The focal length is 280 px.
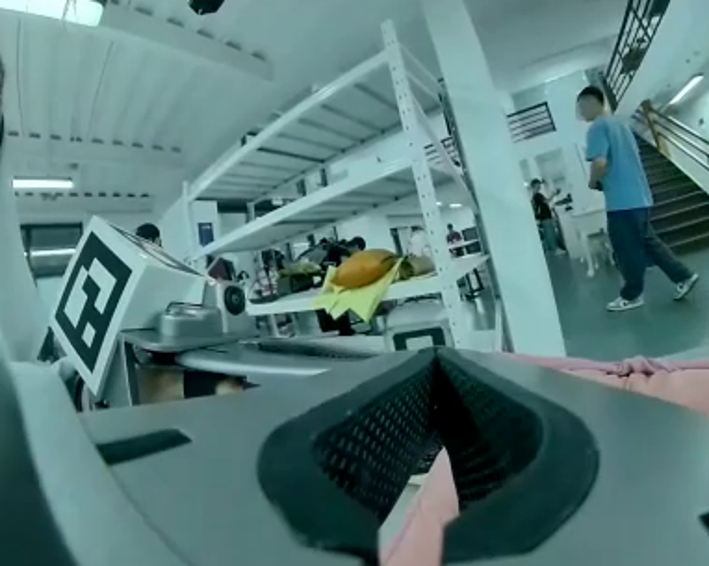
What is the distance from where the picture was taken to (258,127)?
276.2cm

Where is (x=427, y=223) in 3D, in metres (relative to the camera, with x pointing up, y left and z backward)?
(0.180, -0.221, -0.831)

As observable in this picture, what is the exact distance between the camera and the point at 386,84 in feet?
3.340

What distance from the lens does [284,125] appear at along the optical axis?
4.018 feet

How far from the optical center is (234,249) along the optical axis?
1869 millimetres

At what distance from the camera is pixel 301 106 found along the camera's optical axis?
3.663ft

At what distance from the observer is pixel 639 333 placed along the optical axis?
1.174 meters

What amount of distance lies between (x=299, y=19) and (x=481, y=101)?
1.524 metres

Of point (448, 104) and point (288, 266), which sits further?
point (288, 266)

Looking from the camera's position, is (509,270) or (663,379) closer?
(663,379)

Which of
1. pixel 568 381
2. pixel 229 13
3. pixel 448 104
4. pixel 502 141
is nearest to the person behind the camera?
pixel 568 381

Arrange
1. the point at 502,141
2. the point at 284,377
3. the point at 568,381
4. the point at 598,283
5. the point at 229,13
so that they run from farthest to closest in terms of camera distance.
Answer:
the point at 598,283 → the point at 229,13 → the point at 502,141 → the point at 284,377 → the point at 568,381

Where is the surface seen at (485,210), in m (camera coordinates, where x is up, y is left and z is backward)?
(0.311, -0.573, -1.120)

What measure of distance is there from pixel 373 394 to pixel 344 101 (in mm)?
1342

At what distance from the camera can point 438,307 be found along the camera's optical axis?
122.2 centimetres

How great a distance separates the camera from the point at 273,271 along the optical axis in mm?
2019

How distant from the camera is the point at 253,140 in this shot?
54.07 inches

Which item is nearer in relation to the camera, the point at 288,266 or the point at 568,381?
the point at 568,381

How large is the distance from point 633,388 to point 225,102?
3.109 m

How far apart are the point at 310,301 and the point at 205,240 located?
14.035ft

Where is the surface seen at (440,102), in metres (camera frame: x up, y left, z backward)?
(0.921, -0.404, -1.197)

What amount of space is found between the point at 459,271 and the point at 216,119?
2.802 m

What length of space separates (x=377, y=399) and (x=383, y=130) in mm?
1716
